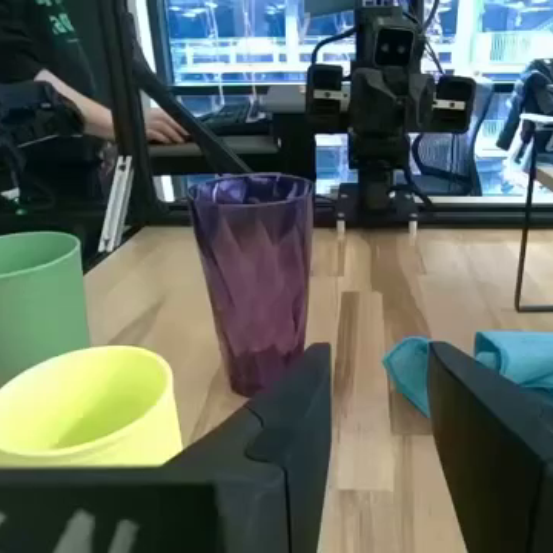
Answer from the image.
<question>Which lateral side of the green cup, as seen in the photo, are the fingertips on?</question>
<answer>Right</answer>
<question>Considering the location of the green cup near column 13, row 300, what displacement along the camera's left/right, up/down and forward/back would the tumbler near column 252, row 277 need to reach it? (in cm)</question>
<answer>15 cm left; 1 cm down; 3 cm back</answer>
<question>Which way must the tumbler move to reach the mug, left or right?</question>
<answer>Left</answer>
